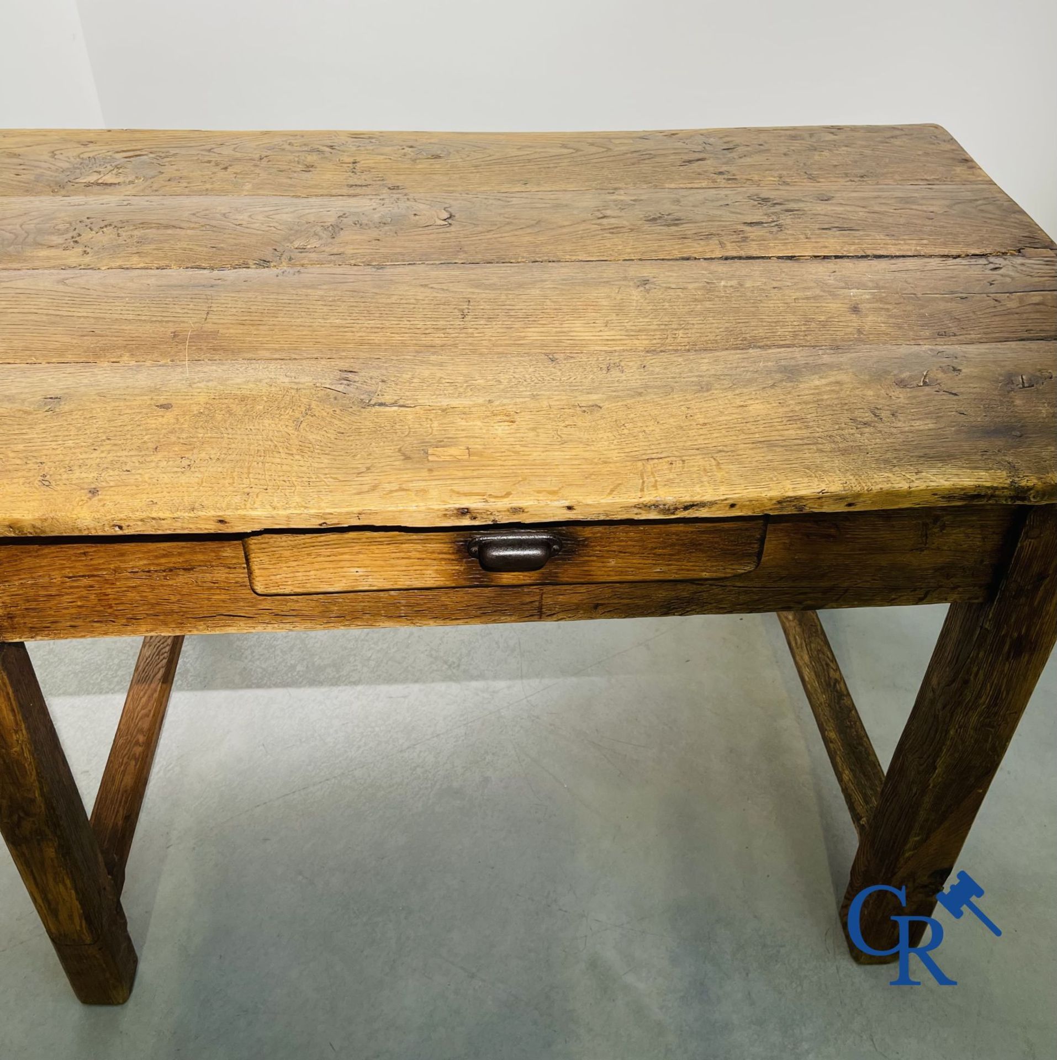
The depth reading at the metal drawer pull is 1.6 meters.
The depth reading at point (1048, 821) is 2.3 meters.
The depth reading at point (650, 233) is 2.0 meters.
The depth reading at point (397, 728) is 2.4 meters.
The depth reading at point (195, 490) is 1.6 meters.
